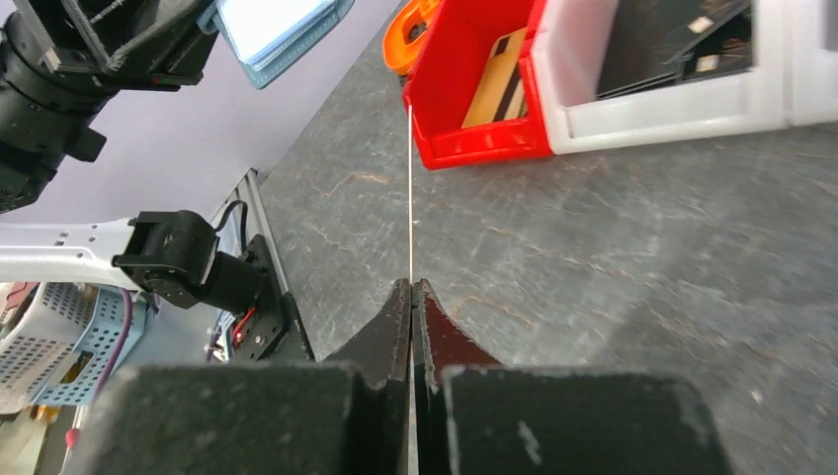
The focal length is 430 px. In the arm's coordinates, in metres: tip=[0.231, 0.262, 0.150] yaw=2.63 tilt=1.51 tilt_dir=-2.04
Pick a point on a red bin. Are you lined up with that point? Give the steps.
Red bin: at (474, 148)
Going straight down, the gripper lands at: (572, 380)
Offset right in the image ≈ -0.024 m
Offset up in the image ≈ 0.172 m
Image right, in the arm's axes = (cos(yaw), sin(yaw)) = (cos(2.63), sin(2.63)) = (-0.872, 0.490)
Image up, in the arm's axes = (-sin(yaw), cos(yaw)) = (-0.490, -0.872)
Move = offset right · image right + offset up · image up = -0.024 · (-0.872, 0.490) + 0.172 · (-0.490, -0.872) = (-0.063, -0.162) m
New position = tip + move = (0.231, 0.262) + (-0.063, -0.162) = (0.168, 0.100) m
Length of the move = √((-0.063)² + (-0.162)²) = 0.174 m
Lined up (within 0.02 m)? 0.174 ≥ 0.02, so no
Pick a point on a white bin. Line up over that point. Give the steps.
White bin: at (672, 103)
Going straight down, the gripper lands at: (572, 380)
Offset right in the image ≈ 0.100 m
Offset up in the image ≈ 0.117 m
Image right, in the arm's axes = (cos(yaw), sin(yaw)) = (cos(2.63), sin(2.63)) = (-0.872, 0.490)
Image up, in the arm's axes = (-sin(yaw), cos(yaw)) = (-0.490, -0.872)
Move = offset right · image right + offset up · image up = 0.100 · (-0.872, 0.490) + 0.117 · (-0.490, -0.872) = (-0.145, -0.053) m
New position = tip + move = (0.231, 0.262) + (-0.145, -0.053) = (0.086, 0.209) m
Length of the move = √((-0.145)² + (-0.053)²) = 0.154 m
Lined up to begin with (within 0.02 m)? 0.154 ≥ 0.02, so no
